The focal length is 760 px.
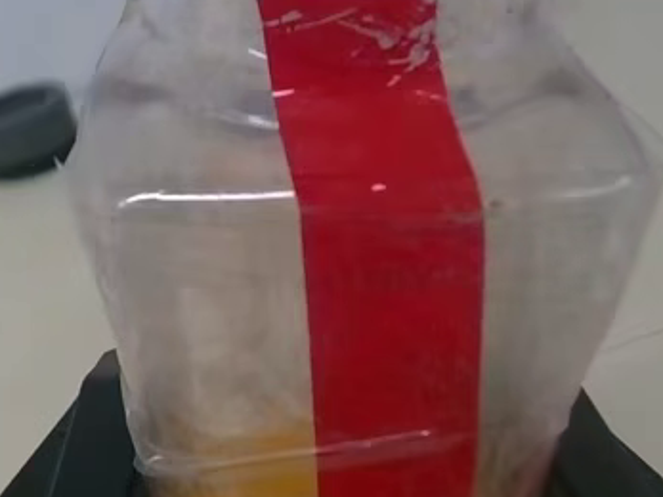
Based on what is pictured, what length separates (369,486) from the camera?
0.061 meters

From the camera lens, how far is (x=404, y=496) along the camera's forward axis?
0.202ft

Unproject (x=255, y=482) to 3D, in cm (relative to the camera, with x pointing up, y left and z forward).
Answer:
(-2.0, 0.6, 6.1)

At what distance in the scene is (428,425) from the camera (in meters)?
0.061

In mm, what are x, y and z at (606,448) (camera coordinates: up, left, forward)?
(-18, -25, 69)

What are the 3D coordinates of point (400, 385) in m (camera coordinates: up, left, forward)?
(-0.011, -0.005, 0.060)

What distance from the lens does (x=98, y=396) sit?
7.1 cm

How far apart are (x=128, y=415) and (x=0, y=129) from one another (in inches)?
16.06

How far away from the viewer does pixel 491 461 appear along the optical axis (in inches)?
2.48

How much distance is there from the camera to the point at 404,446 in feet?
0.199

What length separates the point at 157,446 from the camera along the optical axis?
6.3 centimetres

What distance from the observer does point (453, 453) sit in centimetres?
6.2

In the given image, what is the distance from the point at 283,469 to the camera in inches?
2.39
